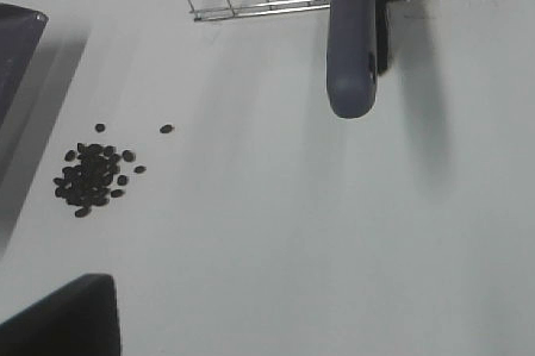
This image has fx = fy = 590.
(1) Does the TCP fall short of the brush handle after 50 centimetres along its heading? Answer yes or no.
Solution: no
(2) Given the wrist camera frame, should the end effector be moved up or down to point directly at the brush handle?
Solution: up
